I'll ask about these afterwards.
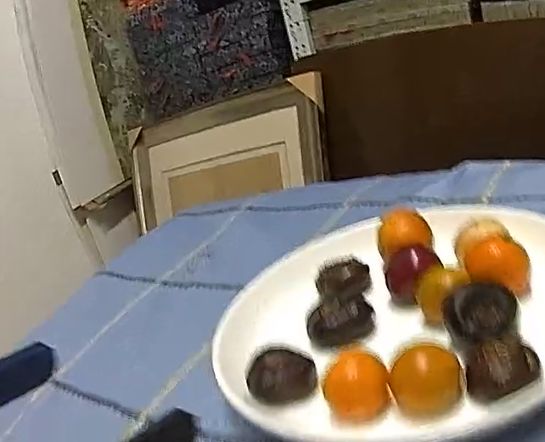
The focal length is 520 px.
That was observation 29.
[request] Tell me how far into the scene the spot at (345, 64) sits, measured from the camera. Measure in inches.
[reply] 46.9 inches
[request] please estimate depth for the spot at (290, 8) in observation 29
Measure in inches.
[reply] 49.1 inches
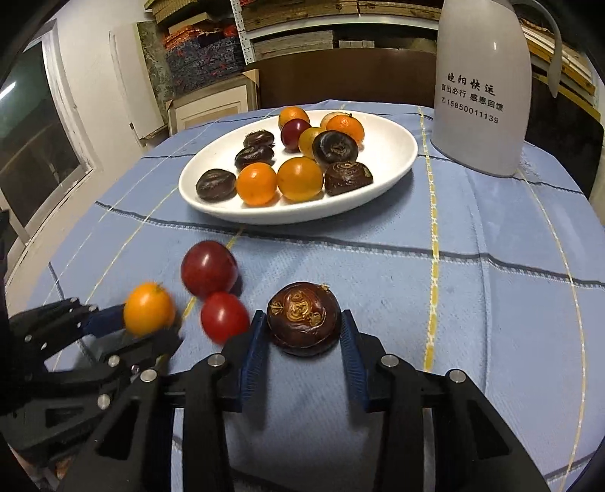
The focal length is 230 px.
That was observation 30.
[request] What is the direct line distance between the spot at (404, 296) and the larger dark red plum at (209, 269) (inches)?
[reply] 4.6 inches
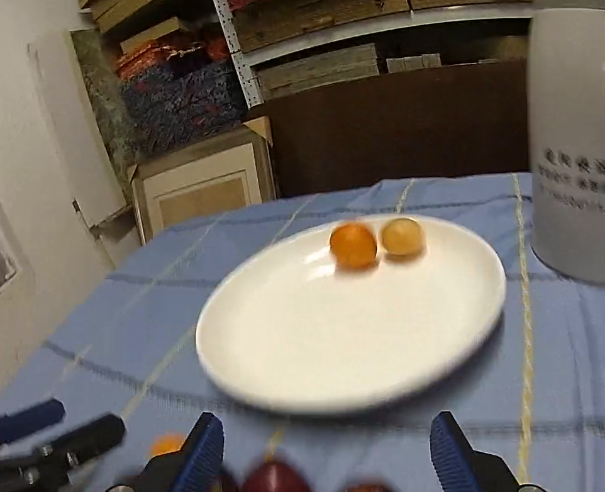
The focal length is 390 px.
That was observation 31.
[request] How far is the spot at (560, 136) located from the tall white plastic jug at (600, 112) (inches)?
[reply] 1.7 inches
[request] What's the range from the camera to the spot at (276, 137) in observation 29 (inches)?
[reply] 51.0 inches
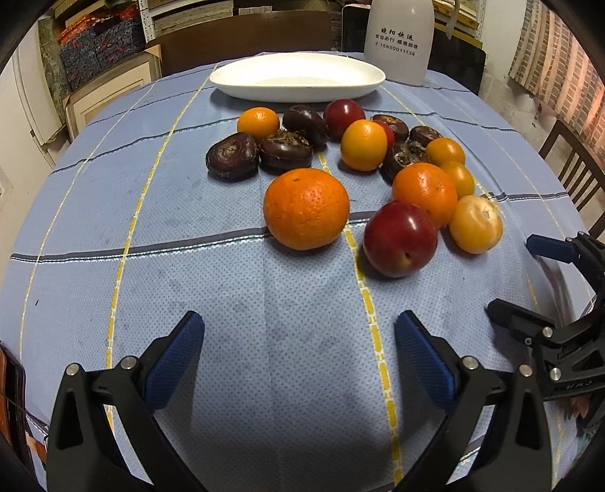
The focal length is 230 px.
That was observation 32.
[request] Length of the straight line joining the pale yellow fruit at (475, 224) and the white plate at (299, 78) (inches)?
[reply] 13.4 inches
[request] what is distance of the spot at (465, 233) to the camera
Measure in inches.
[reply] 4.7 inches
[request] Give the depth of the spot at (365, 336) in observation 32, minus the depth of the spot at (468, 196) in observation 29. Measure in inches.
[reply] -15.6 inches
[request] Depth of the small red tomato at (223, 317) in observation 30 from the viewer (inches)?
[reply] 4.4 inches
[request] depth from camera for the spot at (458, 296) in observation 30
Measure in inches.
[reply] 4.9 inches
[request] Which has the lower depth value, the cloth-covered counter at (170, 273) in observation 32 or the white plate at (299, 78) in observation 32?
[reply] the cloth-covered counter
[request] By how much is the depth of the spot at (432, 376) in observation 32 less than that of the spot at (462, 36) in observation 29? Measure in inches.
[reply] 38.0 inches
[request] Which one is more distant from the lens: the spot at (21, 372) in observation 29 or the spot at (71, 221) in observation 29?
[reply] the spot at (71, 221) in observation 29
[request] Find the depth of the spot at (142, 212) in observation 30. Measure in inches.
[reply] 10.3 inches
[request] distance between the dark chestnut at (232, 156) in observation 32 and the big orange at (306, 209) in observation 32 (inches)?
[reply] 3.3 inches
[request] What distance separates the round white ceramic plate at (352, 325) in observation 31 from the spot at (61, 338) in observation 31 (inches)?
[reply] 16.8 inches
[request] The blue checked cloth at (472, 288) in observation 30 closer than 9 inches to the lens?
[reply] yes
